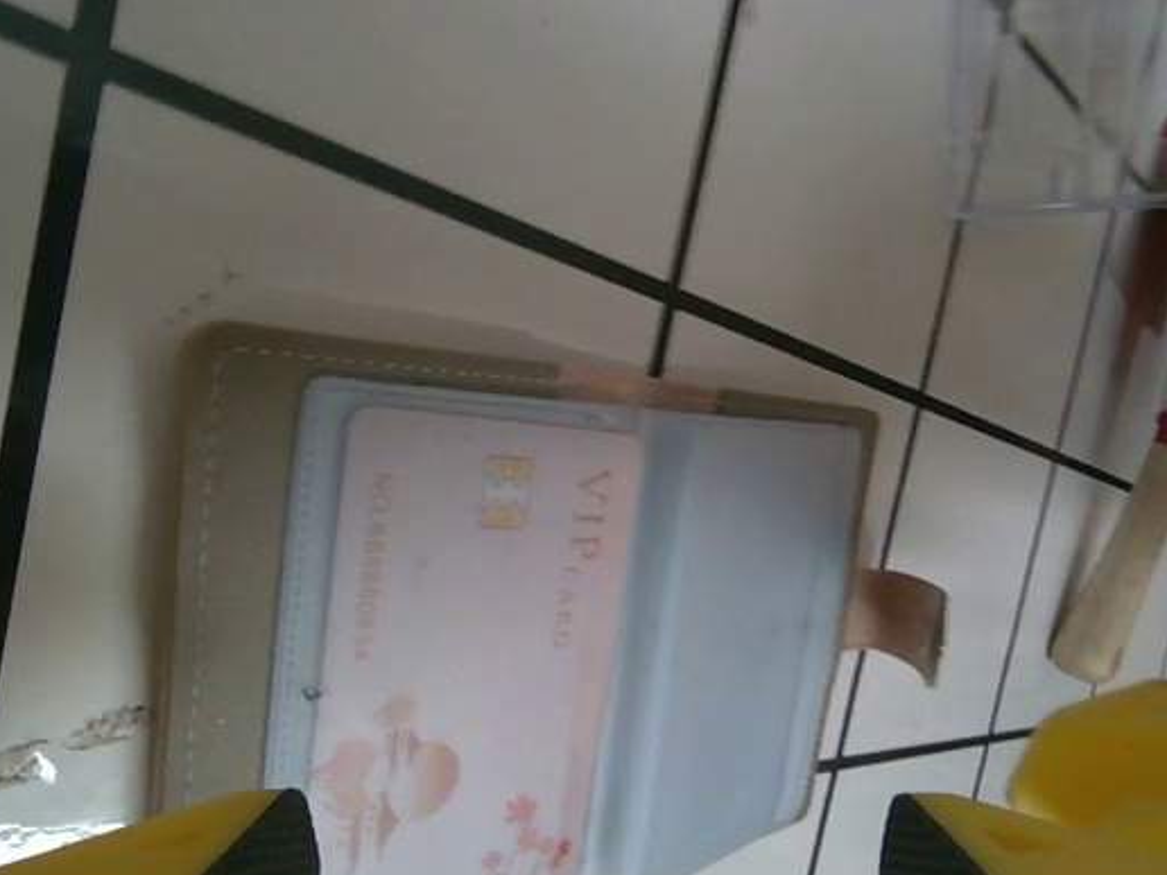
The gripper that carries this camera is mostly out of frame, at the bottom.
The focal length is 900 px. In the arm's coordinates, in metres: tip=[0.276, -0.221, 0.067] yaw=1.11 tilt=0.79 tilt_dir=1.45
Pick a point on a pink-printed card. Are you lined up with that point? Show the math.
Pink-printed card: at (482, 541)
Spot straight below the gripper: (365, 691)
Offset right in the image ~ 0.021 m
Offset up in the image ~ 0.019 m
Image right, in the arm's axes = (cos(yaw), sin(yaw)) = (cos(1.11), sin(1.11)) = (0.445, 0.896)
Image up, in the arm's axes = (-sin(yaw), cos(yaw)) = (-0.896, 0.445)
Move = offset right * image right + offset up * image up = 0.021 * (0.445, 0.896) + 0.019 * (-0.896, 0.445) = (-0.008, 0.027) m
Goal = tip + move = (0.276, -0.221) + (-0.008, 0.027) = (0.268, -0.194) m
Length of the move = sqrt((-0.008)**2 + 0.027**2) = 0.028 m
Lined up (within 0.02 m)? 0.028 >= 0.02, so no
